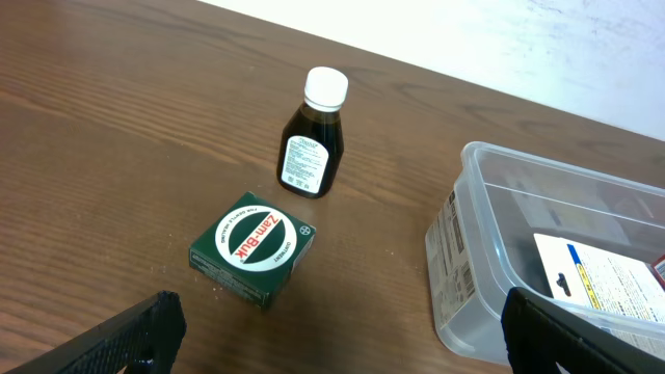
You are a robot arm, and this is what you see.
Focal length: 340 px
Prompt: Judging by the image, how wide do you think the dark green Bayer box is?
Response: roughly 0.06m

Prompt: width of the white cap?
Response: Best guess: 0.03m.

